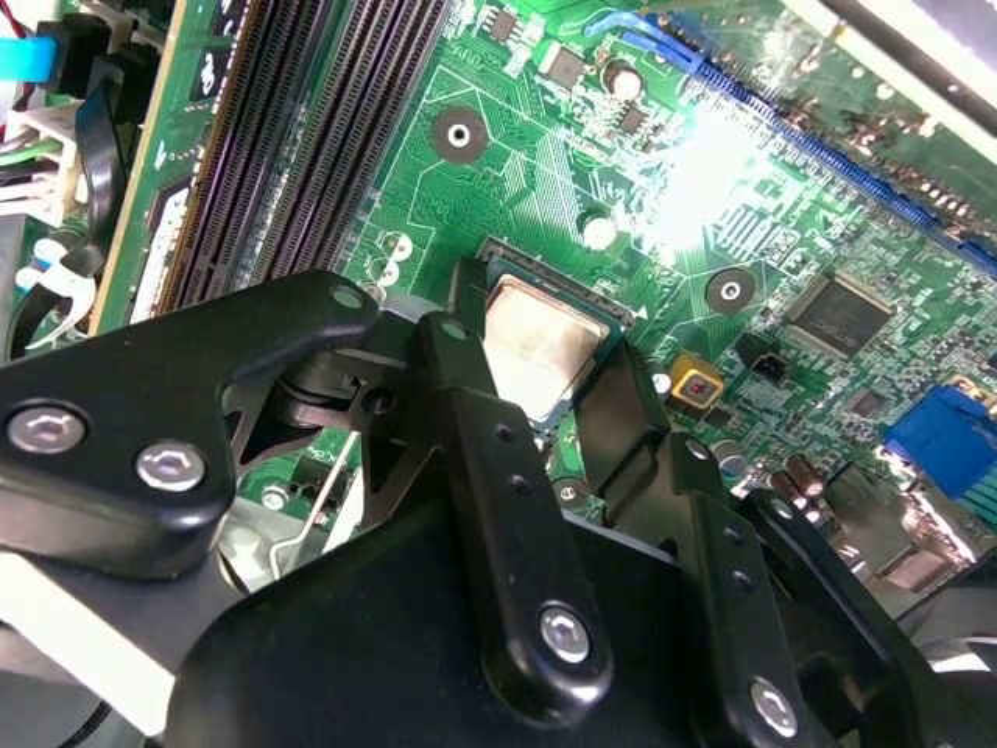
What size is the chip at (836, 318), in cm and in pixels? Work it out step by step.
True span ≈ 1.7 cm
Edges: (817, 343), (861, 287)
Apparent span = sqrt((861 - 817)^2 + (343 - 287)^2) = 71 px
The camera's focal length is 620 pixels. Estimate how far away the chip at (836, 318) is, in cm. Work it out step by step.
Depth = focal length * true span / apparent span = 620 * 1.7 / 71 = 14.8 cm
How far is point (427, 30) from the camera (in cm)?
11.9
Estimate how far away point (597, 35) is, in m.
0.123
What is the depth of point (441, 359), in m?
0.101
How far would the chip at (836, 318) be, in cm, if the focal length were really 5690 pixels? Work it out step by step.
Depth = focal length * true span / apparent span = 5690 * 1.7 / 71 = 136.2 cm
